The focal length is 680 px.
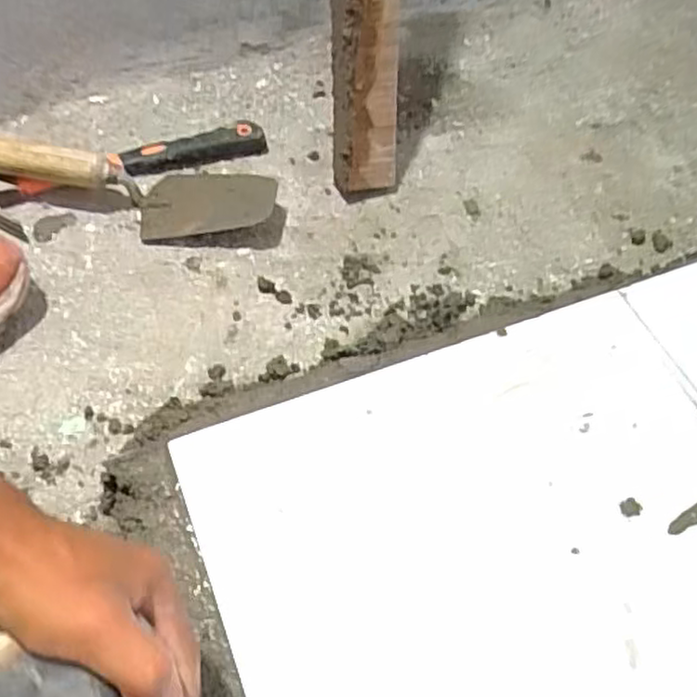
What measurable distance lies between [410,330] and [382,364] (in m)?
0.051

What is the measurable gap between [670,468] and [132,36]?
2.138ft

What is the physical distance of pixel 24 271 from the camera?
0.577m

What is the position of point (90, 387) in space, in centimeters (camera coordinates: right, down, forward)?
(-21.9, 3.3, 56.5)

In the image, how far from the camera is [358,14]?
605mm

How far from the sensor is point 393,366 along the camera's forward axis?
1.820 feet

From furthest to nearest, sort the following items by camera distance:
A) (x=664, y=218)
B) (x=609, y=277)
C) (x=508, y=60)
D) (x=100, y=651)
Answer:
(x=508, y=60), (x=664, y=218), (x=609, y=277), (x=100, y=651)

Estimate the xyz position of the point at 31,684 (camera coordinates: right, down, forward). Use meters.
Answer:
(-0.136, 0.143, 0.279)

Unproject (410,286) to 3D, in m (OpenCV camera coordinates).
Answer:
(0.056, -0.057, 0.634)

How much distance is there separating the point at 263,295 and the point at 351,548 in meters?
0.248

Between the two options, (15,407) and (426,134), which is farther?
(426,134)

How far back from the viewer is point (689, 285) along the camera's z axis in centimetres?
62.1

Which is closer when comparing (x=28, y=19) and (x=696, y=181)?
(x=28, y=19)

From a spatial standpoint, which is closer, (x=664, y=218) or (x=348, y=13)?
(x=348, y=13)

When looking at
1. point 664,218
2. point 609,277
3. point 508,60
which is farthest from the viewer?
point 508,60

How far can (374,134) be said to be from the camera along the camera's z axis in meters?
0.663

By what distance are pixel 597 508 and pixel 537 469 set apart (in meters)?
0.048

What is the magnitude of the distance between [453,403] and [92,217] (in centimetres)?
40.0

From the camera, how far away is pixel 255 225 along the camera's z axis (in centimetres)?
64.1

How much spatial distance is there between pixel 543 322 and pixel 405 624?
27.4 centimetres

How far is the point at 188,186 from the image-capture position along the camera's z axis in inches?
26.66

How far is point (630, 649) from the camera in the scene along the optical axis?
17.50 inches

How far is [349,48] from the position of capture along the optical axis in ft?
2.045
